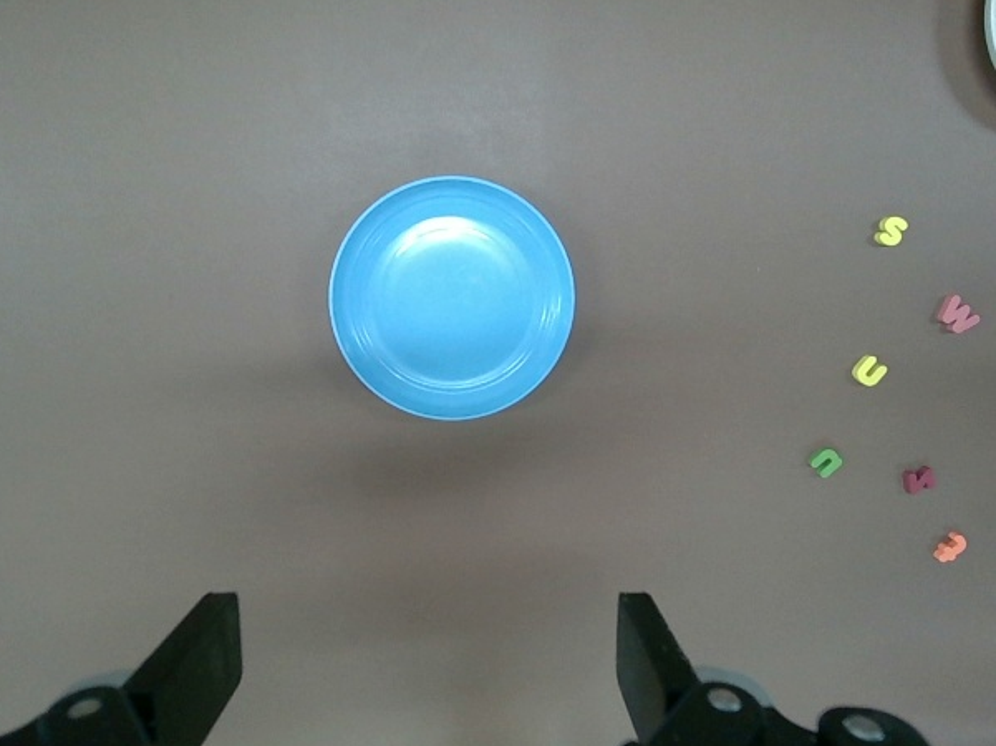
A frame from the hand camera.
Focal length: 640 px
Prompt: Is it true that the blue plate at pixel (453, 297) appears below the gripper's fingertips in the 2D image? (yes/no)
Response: no

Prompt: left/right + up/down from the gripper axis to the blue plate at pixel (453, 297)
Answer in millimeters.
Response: left 5 mm; up 84 mm

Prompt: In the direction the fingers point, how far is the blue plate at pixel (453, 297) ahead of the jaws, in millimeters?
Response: roughly 380 mm

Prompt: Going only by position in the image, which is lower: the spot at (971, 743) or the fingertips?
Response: the spot at (971, 743)

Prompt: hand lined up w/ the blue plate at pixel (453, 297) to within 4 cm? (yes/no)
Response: no

